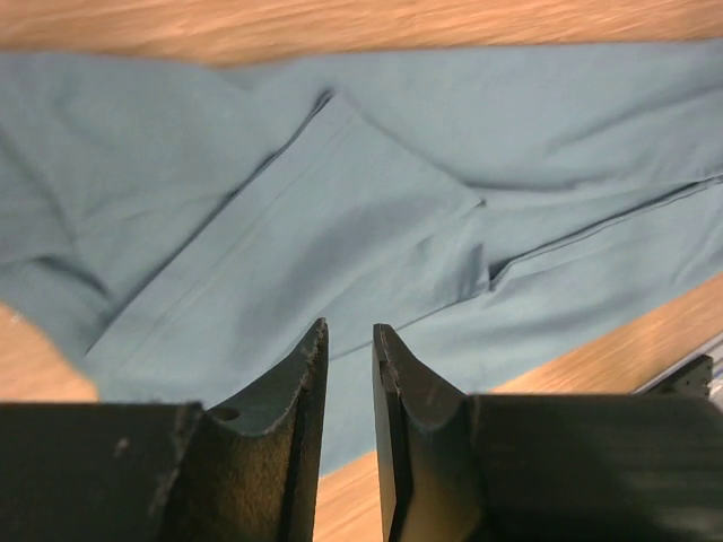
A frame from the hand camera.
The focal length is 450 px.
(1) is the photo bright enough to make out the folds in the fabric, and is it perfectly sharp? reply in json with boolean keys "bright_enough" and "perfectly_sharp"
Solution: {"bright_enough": true, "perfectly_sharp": false}
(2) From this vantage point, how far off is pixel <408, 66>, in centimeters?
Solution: approx. 25.9 cm
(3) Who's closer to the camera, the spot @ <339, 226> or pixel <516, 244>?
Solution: the spot @ <339, 226>
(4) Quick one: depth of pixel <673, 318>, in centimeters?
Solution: approx. 48.2 cm
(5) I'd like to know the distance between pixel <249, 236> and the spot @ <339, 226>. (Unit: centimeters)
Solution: approx. 5.4 cm
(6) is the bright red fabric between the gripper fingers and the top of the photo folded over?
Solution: the fabric there is folded over, but it's a dull blue-grey, not bright red.
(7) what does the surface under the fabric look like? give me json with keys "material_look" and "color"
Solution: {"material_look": "wood grain", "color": "light orange-brown"}
